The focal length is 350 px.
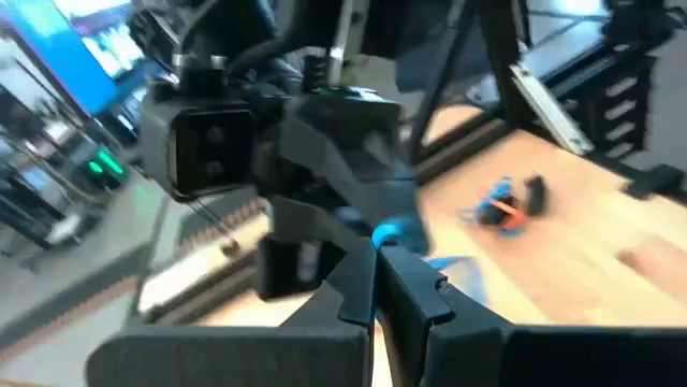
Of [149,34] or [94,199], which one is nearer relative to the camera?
[149,34]

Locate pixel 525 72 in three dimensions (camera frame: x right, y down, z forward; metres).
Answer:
(0.253, -0.176, 0.487)

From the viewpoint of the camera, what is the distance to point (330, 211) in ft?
0.523

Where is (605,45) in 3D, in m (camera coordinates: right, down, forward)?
(0.415, -0.242, 0.549)

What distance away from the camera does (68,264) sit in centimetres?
337.0

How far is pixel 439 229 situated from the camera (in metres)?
0.474

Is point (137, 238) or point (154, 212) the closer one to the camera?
point (137, 238)

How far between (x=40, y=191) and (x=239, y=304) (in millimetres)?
4567

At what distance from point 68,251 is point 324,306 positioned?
4684mm

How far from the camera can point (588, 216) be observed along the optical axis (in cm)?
38.8

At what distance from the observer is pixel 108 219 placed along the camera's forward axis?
12.439 feet

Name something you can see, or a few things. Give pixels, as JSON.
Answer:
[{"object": "blue rubber band", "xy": [389, 230]}]

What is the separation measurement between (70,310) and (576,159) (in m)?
3.406

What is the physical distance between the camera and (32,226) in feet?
12.455

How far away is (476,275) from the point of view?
39.8cm

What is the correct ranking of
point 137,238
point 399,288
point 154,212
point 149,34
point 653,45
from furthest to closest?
point 154,212
point 137,238
point 653,45
point 149,34
point 399,288

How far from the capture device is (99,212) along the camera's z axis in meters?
4.154

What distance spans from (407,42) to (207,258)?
0.630 m
